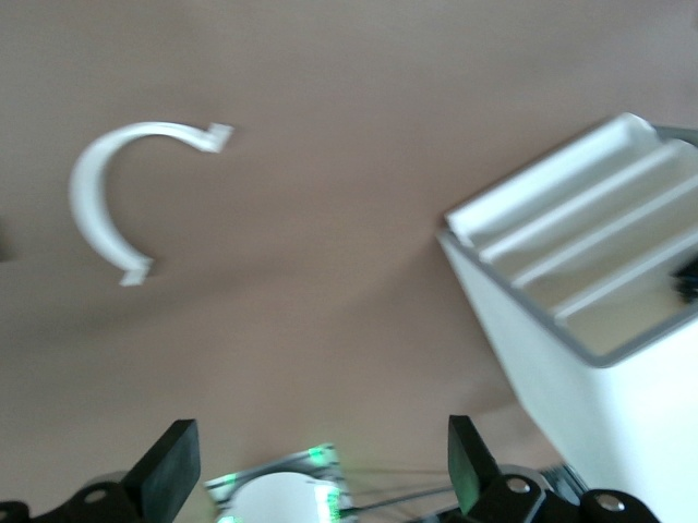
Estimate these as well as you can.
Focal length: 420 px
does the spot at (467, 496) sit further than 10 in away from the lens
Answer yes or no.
no
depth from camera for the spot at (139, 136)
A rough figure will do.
About 16 in.
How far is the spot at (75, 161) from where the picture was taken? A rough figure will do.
It's roughly 16 in from the lens.
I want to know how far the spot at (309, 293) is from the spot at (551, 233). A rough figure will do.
approx 11 in
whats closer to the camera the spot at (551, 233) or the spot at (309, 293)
The nearer one is the spot at (551, 233).
